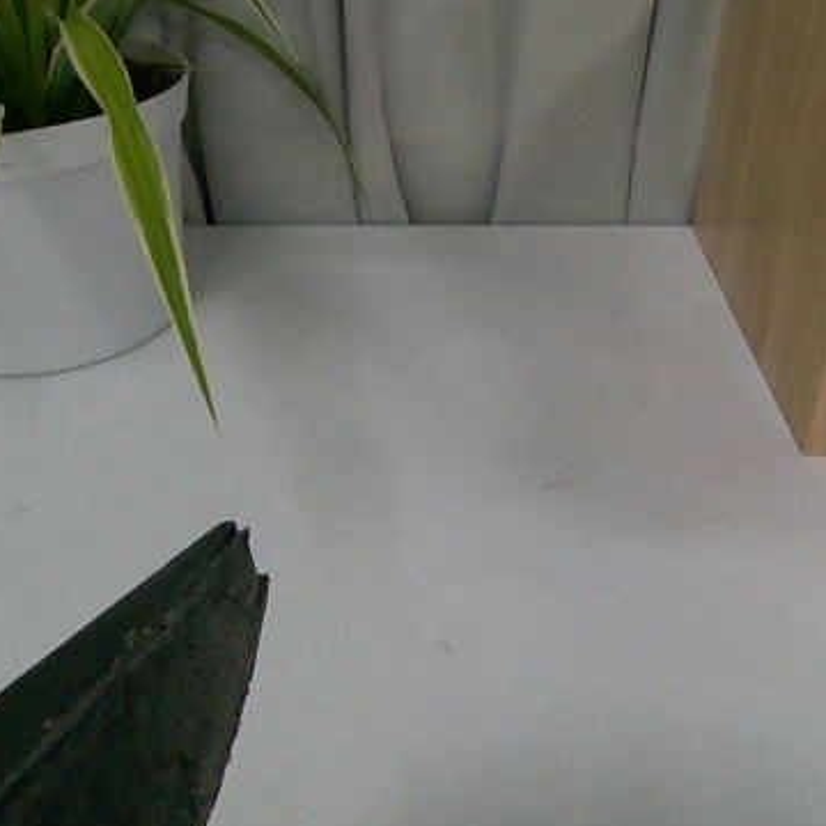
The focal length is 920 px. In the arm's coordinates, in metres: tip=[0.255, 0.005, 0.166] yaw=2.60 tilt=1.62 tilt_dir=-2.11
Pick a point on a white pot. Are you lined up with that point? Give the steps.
White pot: at (12, 253)
Going straight down, the gripper lands: below the picture
Gap right in the picture ≈ -0.247 m
Gap up in the picture ≈ 0.318 m
Picture right, in the arm's axes = (cos(yaw), sin(yaw)) = (cos(2.60), sin(2.60)) = (-0.857, 0.516)
Picture up, in the arm's axes = (-sin(yaw), cos(yaw)) = (-0.516, -0.857)
Move = gap right × picture right + gap up × picture up = -0.247 × (-0.857, 0.516) + 0.318 × (-0.516, -0.857) = (0.048, -0.400) m
New position = tip + move = (0.255, 0.005) + (0.048, -0.400) = (0.303, -0.395) m
Distance to move = √(0.048² + (-0.400)²) = 0.403 m
Lined up (within 0.02 m)? 0.403 ≥ 0.02, so no
